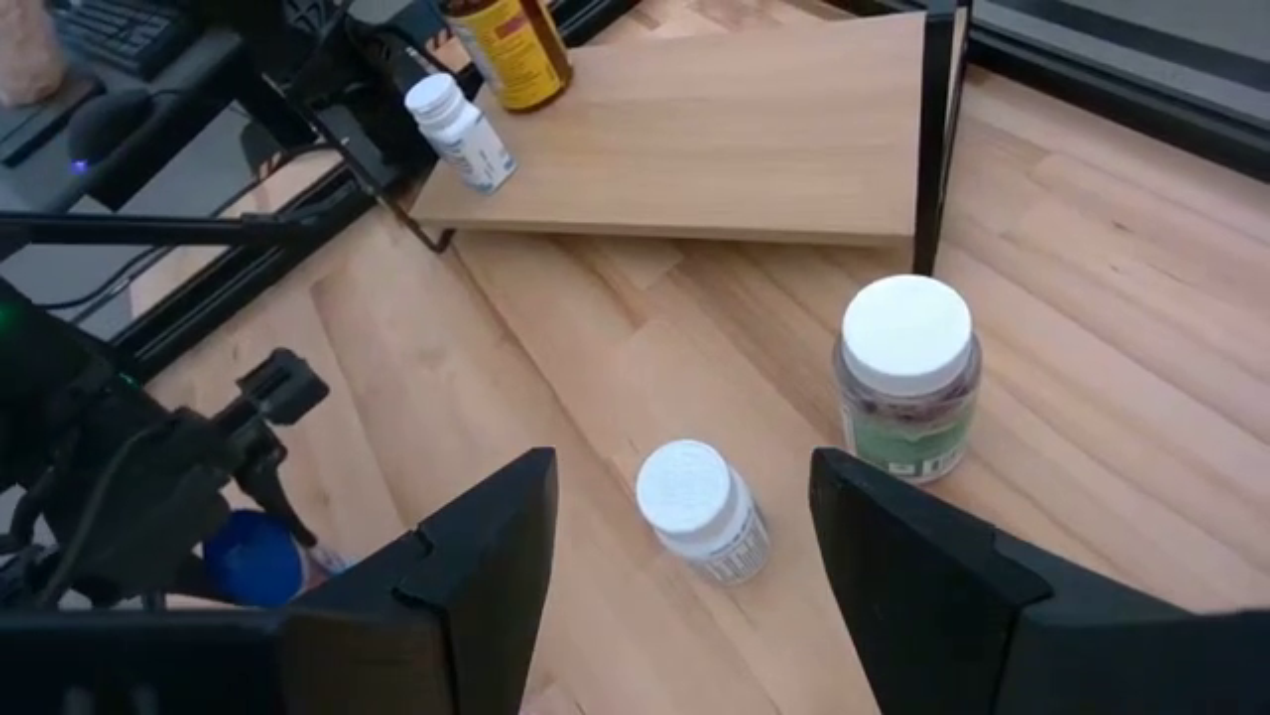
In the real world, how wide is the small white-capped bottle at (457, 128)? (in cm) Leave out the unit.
5
